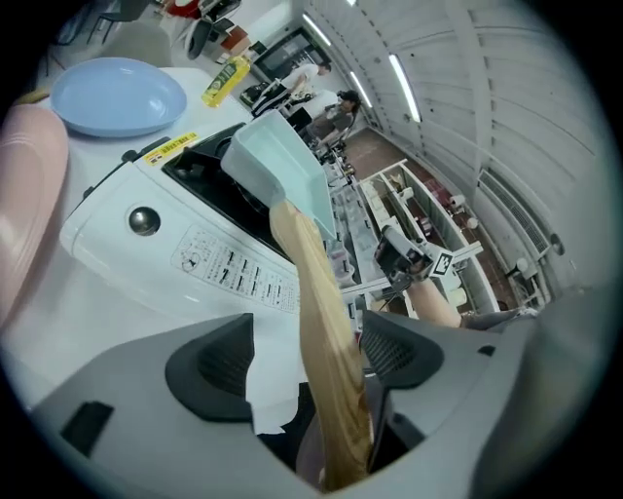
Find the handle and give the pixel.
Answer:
(315,292)

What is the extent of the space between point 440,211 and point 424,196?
0.43m

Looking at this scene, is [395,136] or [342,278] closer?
[342,278]

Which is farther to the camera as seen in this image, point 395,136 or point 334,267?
point 395,136

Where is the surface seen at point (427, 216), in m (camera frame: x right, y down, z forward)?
(1.993, -0.498, 2.053)

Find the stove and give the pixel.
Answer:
(146, 224)

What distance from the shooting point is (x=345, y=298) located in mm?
1823

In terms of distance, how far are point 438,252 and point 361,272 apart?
5.494ft

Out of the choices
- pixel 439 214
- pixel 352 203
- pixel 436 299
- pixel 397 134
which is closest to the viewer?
pixel 436 299

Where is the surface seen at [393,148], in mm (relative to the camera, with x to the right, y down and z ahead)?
(2449, -2833, 3447)

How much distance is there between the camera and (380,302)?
5.475ft

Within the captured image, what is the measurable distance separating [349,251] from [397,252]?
1808mm

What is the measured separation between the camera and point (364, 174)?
3664mm

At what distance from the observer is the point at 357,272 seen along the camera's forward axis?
187.3 centimetres

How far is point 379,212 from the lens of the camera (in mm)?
2090

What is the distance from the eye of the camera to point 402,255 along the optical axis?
0.964 feet

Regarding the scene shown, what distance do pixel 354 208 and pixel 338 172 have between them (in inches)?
64.11

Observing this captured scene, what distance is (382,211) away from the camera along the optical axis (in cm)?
207.4

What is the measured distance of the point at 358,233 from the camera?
2.08 metres

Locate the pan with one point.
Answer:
(276, 166)
